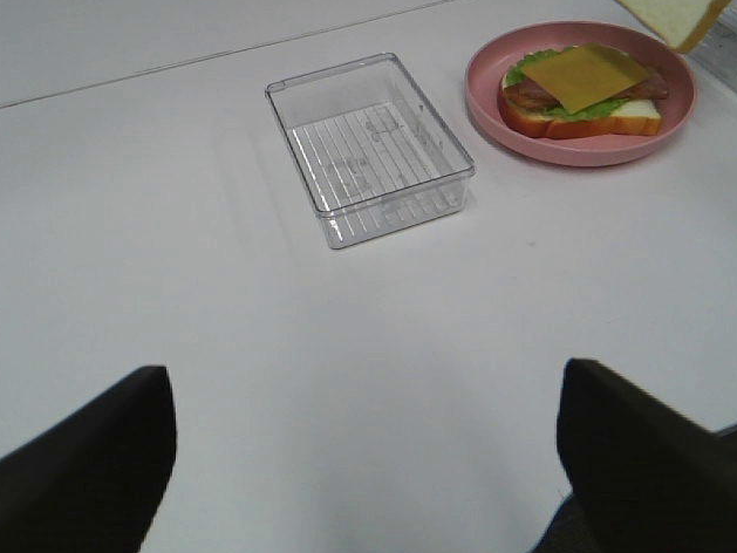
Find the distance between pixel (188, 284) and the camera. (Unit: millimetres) Roughly 461 mm.
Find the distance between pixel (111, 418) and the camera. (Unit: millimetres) Roughly 94 mm.
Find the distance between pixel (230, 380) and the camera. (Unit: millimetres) Roughly 405 mm.
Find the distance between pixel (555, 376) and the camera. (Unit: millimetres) Roughly 391 mm.
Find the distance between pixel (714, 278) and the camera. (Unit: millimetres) Roughly 432 mm.
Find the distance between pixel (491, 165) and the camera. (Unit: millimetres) Roughly 523 mm.
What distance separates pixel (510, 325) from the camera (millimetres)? Roughly 418 mm.
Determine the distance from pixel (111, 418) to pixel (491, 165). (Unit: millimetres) Roughly 472 mm.
